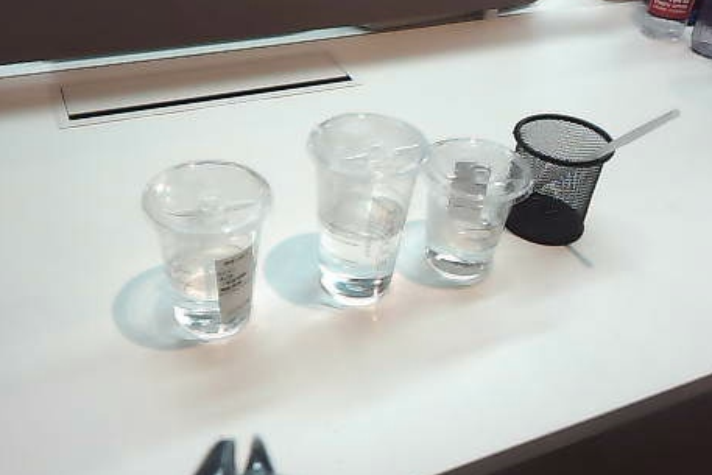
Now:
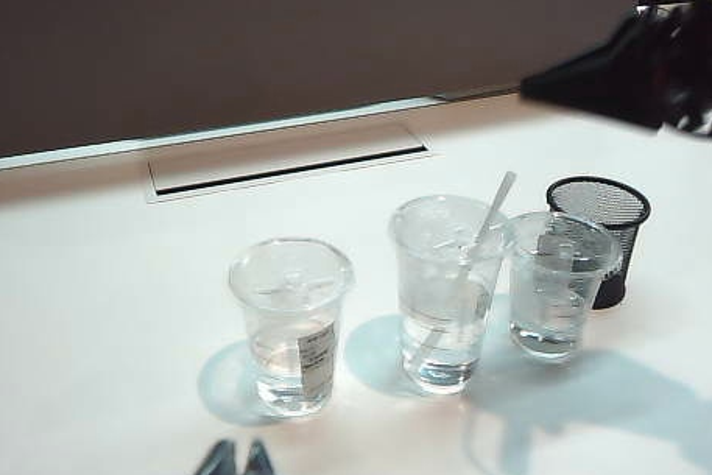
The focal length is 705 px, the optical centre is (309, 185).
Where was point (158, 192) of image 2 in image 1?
[70, 117]
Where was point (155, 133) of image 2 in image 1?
[65, 55]
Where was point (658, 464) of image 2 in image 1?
[558, 377]
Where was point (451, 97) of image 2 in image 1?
[377, 27]
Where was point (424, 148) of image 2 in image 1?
[348, 78]
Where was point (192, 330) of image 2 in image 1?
[107, 257]
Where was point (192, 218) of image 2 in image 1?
[107, 144]
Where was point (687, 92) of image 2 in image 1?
moved
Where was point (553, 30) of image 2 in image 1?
out of view
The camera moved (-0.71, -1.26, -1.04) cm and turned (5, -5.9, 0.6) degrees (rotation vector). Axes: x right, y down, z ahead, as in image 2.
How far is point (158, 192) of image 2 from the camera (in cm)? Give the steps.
Same point in image 1: (70, 117)
Lens distortion: small
Without the rotation = (70, 117) rotated by (-5, 5.9, -0.6) degrees = (149, 182)
Parallax in y = 182 - 192 = -10 px
Pixels from centre = 182 - 185 = -3 px
Depth = (focal length * move down - pixels from centre * move ahead) / parallax = (705 * (-1.26) - (-3) * (-1.04)) / (-10) = (-888.3 - 3.12) / (-10) = -891.42 / (-10) = 89.1 cm
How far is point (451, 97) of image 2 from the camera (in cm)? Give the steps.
Same point in image 1: (377, 27)
Lens distortion: small
Without the rotation = (377, 27) rotated by (-5, 5.9, -0.6) degrees = (448, 88)
Parallax in y = 88 - 97 = -9 px, too small to triangulate
Depth ≈ 114.0 cm
